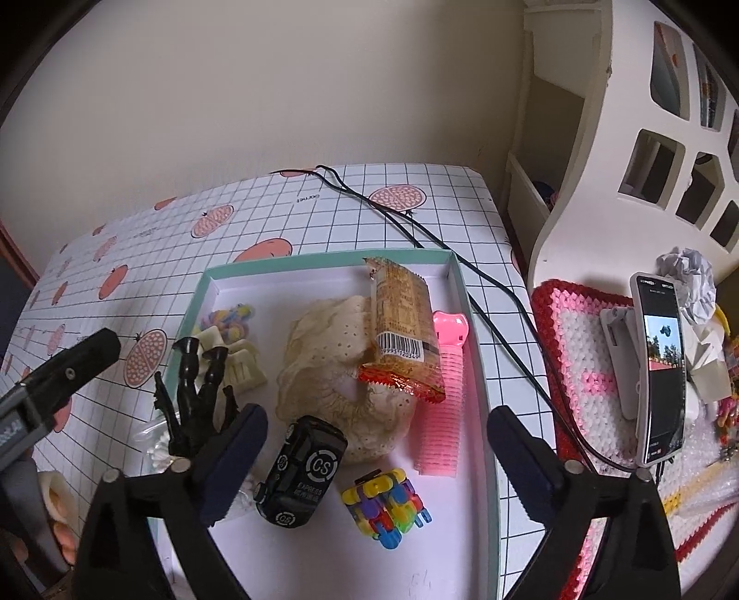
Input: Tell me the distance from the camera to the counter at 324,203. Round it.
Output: 32 cm
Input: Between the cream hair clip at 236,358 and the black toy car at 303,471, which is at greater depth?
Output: The cream hair clip
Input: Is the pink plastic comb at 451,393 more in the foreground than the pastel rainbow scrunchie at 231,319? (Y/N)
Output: Y
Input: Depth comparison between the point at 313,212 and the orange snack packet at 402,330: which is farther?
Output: The point at 313,212
